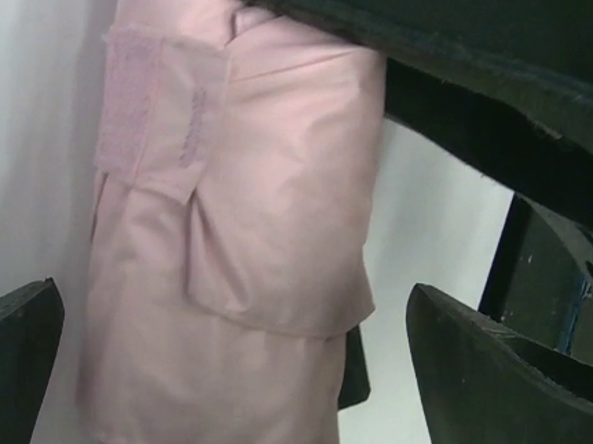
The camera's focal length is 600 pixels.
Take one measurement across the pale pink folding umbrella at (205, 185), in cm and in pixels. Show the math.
Physical size ≈ 5.9 cm
Opposite edges: (98, 178), (371, 197)
Size in pixels = √((371 − 98)² + (197 − 178)²) = 274 px
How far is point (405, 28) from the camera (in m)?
0.107
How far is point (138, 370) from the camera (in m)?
0.114
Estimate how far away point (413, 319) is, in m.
0.142
